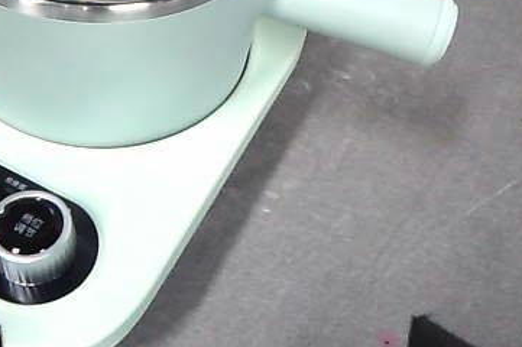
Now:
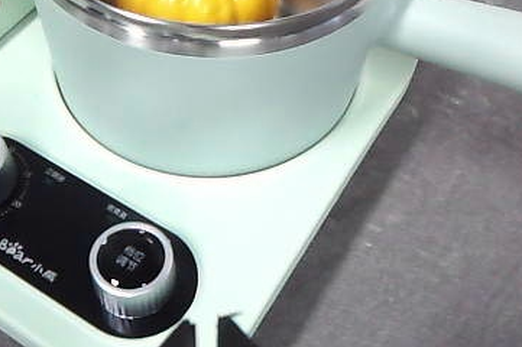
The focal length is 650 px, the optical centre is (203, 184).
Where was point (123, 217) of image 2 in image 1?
[20, 188]
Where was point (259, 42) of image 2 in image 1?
[148, 6]
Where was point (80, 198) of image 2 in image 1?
out of view
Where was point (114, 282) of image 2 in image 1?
[14, 250]
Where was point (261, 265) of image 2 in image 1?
[159, 228]
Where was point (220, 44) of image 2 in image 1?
[110, 8]
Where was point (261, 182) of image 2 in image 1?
[158, 151]
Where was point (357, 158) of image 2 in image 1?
[251, 125]
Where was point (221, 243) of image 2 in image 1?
[121, 209]
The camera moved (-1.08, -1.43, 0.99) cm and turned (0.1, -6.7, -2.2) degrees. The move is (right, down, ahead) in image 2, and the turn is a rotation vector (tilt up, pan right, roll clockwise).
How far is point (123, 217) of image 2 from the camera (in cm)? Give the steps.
Same point in image 1: (20, 188)
Lens distortion: small
With the camera's turn undone = (20, 188) rotated by (-0.1, 6.7, 2.2) degrees = (100, 184)
Shift in y = 184 - 217 = -33 px
Pixels from centre = 184 - 184 = 0 px
Depth = (focal length * move down - pixels from centre * move ahead) / shift = (650 * (-1.43) - 0 * 0.99) / (-33) = (-929.5 - 0) / (-33) = -929.5 / (-33) = 28.2 cm
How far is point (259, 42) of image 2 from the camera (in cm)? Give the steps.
Same point in image 1: (148, 6)
Lens distortion: small
With the camera's turn undone = (148, 6) rotated by (-0.1, 6.7, 2.2) degrees = (231, 7)
Shift in y = 7 - 42 = -35 px
Pixels from centre = 7 - 184 = -177 px
Depth = (focal length * move down - pixels from centre * move ahead) / shift = (650 * (-1.43) - (-177) * 0.99) / (-35) = (-929.5 - (-175.23)) / (-35) = -754.27 / (-35) = 21.6 cm
